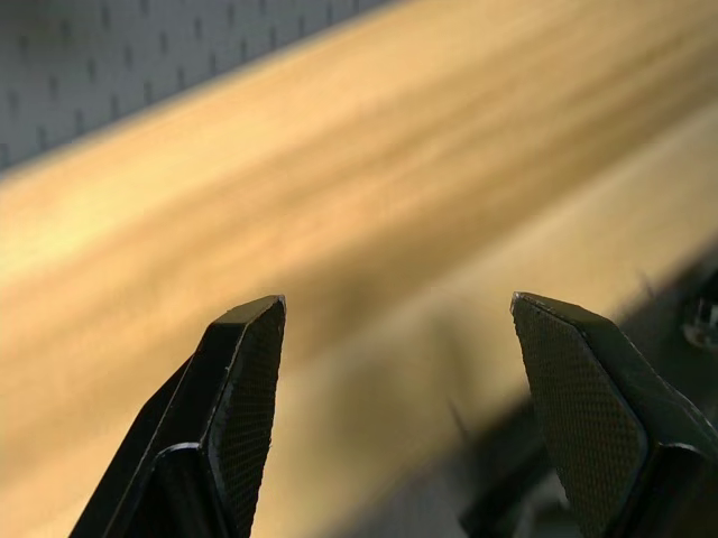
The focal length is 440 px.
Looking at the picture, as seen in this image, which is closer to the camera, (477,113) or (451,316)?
(451,316)

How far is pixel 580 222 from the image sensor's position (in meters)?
0.20

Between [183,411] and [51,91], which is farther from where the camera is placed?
[51,91]

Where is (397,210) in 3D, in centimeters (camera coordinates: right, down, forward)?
(2.1, -3.2, 22.6)

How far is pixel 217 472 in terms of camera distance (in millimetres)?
63

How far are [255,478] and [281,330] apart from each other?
0.04 meters

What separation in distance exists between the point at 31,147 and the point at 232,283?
207 millimetres

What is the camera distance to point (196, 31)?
0.31 m

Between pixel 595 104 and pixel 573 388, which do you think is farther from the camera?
pixel 595 104

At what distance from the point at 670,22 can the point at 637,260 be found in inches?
8.50

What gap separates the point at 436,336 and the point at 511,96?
175mm

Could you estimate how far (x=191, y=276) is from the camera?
0.22 meters

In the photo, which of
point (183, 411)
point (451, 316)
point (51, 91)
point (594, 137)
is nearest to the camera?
point (183, 411)

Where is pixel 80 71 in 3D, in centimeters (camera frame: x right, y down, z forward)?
(-18.3, -13.3, 28.8)

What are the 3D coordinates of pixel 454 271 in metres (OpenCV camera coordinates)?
(0.043, 0.000, 0.196)

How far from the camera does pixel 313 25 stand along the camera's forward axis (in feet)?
1.14

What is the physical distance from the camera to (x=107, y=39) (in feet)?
0.93

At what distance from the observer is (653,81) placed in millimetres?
257

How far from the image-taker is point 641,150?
22.5 centimetres

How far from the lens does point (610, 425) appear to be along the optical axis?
0.210 ft

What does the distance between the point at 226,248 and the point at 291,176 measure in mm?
59

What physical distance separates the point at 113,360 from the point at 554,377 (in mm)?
186

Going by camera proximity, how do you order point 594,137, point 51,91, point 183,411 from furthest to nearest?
point 51,91 → point 594,137 → point 183,411
